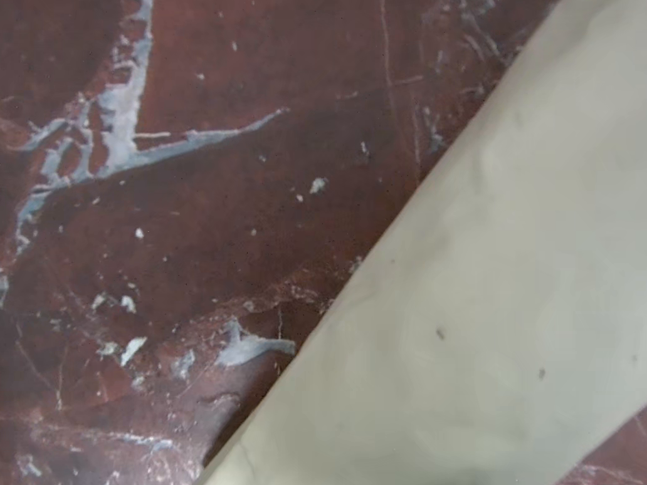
[request] Could you tell me how far apart the spot at pixel (128,31) and the spot at pixel (157,195) really are? Reply in plain English.
[reply] The spot at pixel (128,31) and the spot at pixel (157,195) sit about 4.4 cm from each other.
[request] depth of the spot at pixel (157,195)
Reply in plain English.
[reply] The spot at pixel (157,195) is at a depth of 12.8 cm.
[request] Say the depth of the spot at pixel (128,31). Reply in plain English.
[reply] The camera's distance to the spot at pixel (128,31) comes out to 12.4 cm.
[request] What depth does the camera see the spot at pixel (110,222) at? Reply in plain English.
[reply] The spot at pixel (110,222) lies at roughly 13.0 cm from the camera.
[request] Find the depth of the spot at pixel (239,115). Reply in plain English.
[reply] The spot at pixel (239,115) lies at roughly 12.5 cm from the camera.
[request] Measure the spot at pixel (239,115) to the spot at pixel (538,4), straight line. Reply in plain English.
[reply] The distance from the spot at pixel (239,115) to the spot at pixel (538,4) is 8.5 cm.
[request] distance camera the spot at pixel (174,85)
Reply in plain English.
[reply] As far as I can tell, the spot at pixel (174,85) is 12.5 cm from the camera.
